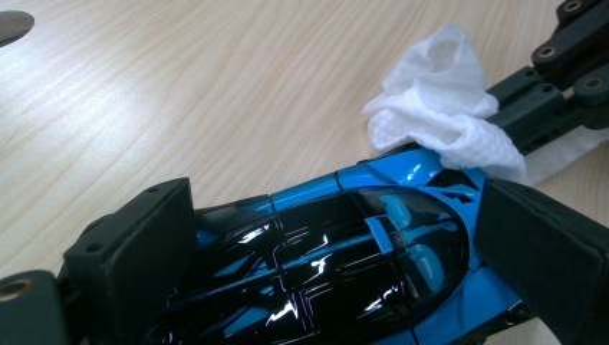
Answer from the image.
How far back from the lens is the spot at pixel x=221, y=220? Give it in mm. Roughly is fine. Say it as you would aloud. Answer: Ninety millimetres
Assess if the spot at pixel x=171, y=220 is at a larger distance from the camera than the spot at pixel x=197, y=147. (Y/N) Answer: N
If I'm looking through this camera, how far away is the spot at pixel x=129, y=138? Give it in mm. Roughly is fine. Say it as you would aloud. Answer: One hundred fifty-four millimetres
Which sits in front relative to the camera, the spot at pixel x=545, y=311 or the spot at pixel x=362, y=84? Answer: The spot at pixel x=545, y=311
how far away is the spot at pixel x=305, y=130 from the camera in this shot
Give it in mm. Roughly is fine. Say it as you would aloud. Answer: One hundred fifty-five millimetres
